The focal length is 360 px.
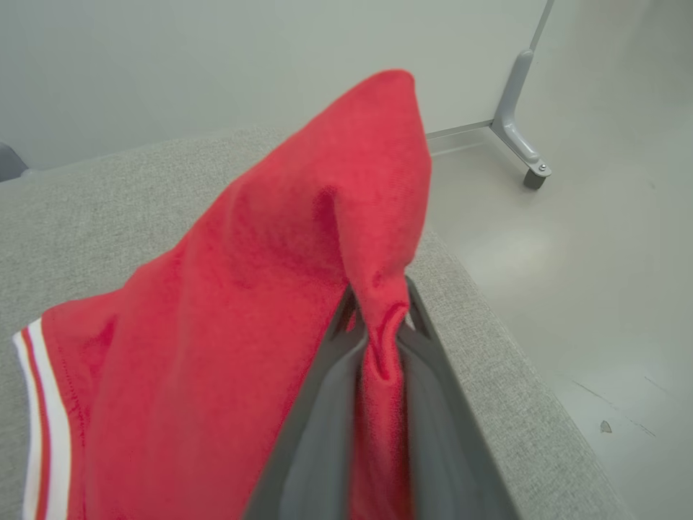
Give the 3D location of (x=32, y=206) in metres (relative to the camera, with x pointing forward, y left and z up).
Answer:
(0.270, 0.233, 0.040)

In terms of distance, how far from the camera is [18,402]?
18.5cm

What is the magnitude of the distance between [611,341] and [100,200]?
0.67m

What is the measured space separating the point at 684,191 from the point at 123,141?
110.5 centimetres

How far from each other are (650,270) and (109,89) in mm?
938

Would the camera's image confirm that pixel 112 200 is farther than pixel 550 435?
Yes

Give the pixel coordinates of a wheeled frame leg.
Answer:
[517, 141]

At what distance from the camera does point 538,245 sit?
63.7 centimetres

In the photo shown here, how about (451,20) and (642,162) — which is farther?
(642,162)

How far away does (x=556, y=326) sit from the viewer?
540mm

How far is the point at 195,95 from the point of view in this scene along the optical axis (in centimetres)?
58.2

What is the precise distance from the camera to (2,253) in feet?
0.79

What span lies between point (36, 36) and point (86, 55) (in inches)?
2.15

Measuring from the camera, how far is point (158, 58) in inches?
20.52

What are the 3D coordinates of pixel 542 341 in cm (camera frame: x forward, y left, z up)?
(52.3, -29.7, -12.4)

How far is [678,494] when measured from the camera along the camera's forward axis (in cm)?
40.2

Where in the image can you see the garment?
(252, 303)

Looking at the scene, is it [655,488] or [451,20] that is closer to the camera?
[655,488]

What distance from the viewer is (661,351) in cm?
51.7
